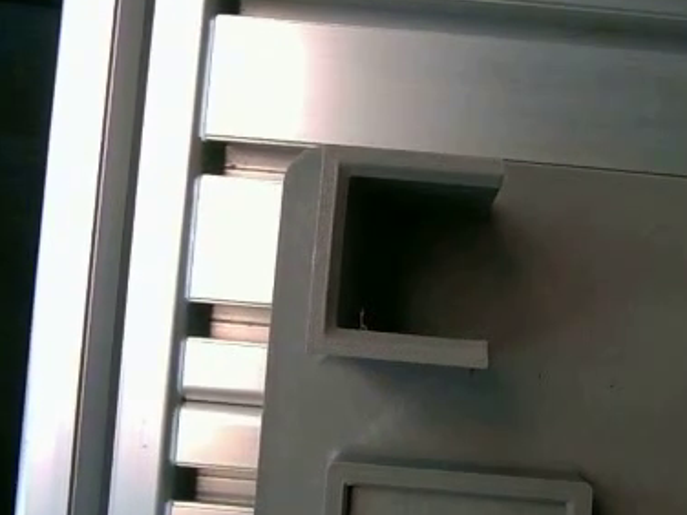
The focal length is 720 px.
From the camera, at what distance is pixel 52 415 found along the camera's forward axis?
0.18 metres

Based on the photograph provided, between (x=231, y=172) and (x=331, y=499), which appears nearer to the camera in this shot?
(x=331, y=499)

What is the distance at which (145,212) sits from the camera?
18.4 centimetres

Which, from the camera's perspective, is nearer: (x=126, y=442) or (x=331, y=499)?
(x=331, y=499)

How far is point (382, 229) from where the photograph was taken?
0.17 m

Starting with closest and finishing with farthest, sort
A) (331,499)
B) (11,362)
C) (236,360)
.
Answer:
(331,499) → (236,360) → (11,362)

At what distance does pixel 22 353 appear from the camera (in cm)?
108.5

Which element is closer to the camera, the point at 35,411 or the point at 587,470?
the point at 587,470

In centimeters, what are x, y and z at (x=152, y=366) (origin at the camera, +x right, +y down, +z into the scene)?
(-4.6, 2.7, 18.0)

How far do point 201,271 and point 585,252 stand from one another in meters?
0.09

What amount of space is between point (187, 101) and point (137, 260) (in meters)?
0.04

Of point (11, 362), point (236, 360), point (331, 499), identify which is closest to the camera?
point (331, 499)

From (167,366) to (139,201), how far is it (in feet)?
0.13

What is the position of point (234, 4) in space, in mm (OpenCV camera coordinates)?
(-27, -64, 193)

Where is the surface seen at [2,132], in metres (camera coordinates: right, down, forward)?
(-0.494, -0.180, 1.126)

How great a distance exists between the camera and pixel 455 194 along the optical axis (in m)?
0.14

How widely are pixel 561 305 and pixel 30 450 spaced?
13.3 centimetres

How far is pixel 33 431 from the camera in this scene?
180mm

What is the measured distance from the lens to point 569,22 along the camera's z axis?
0.18 metres

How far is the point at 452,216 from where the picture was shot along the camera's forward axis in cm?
16.6

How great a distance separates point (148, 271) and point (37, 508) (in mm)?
64

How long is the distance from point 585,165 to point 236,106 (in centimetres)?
8.6

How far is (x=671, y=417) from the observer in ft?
0.52
